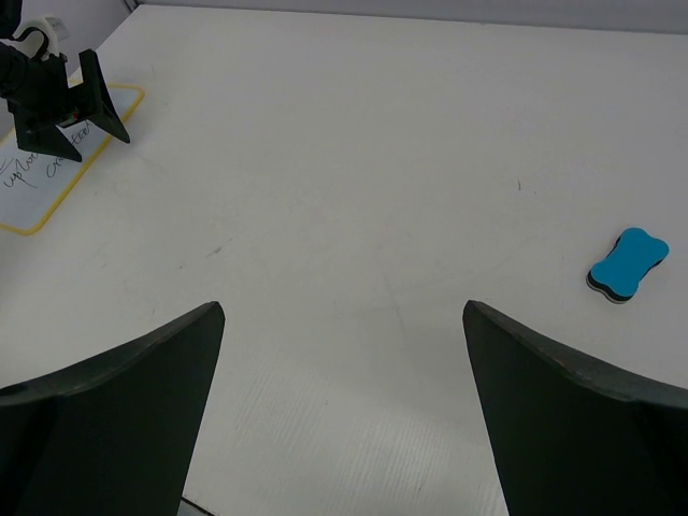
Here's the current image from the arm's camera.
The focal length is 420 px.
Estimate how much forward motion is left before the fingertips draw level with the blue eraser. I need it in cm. 16.9 centimetres.
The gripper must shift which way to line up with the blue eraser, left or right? Right.
